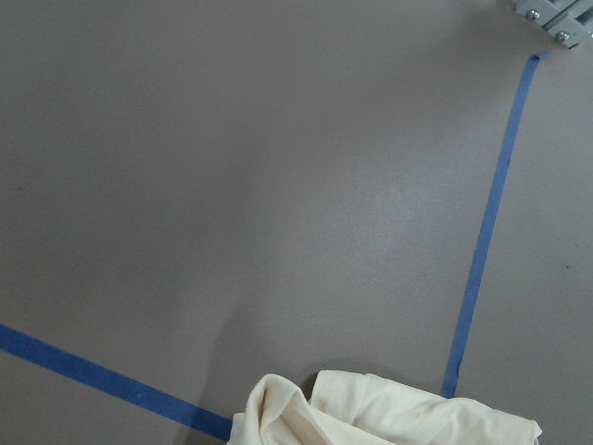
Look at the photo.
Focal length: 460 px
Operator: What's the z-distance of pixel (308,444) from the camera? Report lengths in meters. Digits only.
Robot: 0.218
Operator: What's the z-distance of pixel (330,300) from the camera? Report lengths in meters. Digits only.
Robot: 0.266
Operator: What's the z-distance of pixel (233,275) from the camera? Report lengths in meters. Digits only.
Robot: 0.252
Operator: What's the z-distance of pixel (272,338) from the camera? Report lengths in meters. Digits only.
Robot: 0.250
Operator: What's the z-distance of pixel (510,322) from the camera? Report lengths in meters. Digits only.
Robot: 0.302
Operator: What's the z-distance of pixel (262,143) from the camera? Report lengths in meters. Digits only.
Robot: 0.277
